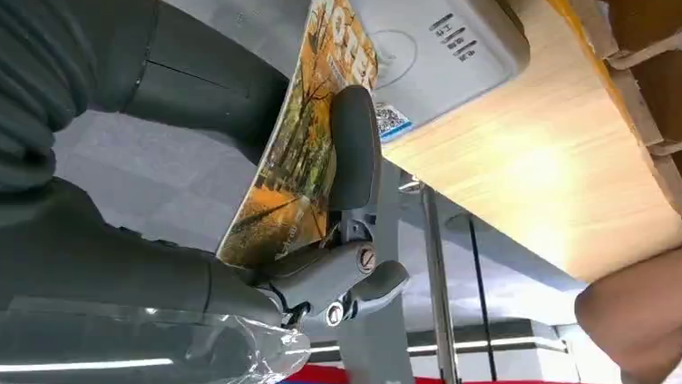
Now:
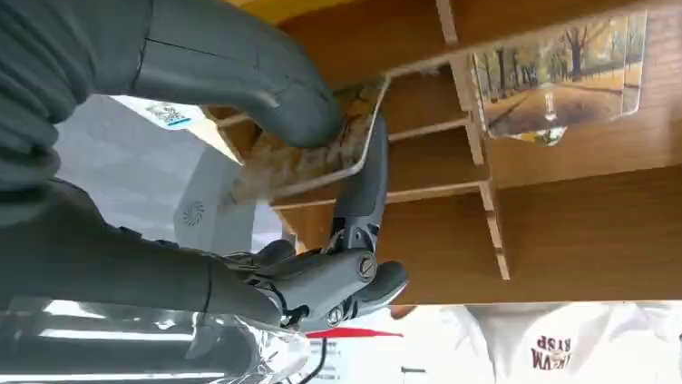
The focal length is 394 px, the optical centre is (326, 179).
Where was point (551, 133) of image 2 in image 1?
out of view
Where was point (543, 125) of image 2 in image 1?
out of view
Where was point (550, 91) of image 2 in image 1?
out of view
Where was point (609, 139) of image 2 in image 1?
out of view
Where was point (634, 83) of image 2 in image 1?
out of view
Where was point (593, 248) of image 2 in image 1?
out of view
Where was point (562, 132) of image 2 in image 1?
out of view
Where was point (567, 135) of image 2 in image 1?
out of view
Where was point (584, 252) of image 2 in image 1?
out of view
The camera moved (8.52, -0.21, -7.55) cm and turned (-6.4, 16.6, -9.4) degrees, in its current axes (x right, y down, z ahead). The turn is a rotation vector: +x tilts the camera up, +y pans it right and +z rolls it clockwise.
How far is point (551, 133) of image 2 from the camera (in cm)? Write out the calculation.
Match in image 1: out of view, so can't triangulate
Estimated depth ≈ 18.5 cm
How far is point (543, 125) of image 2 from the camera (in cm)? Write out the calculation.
Match in image 1: out of view, so can't triangulate
Estimated depth ≈ 18.0 cm
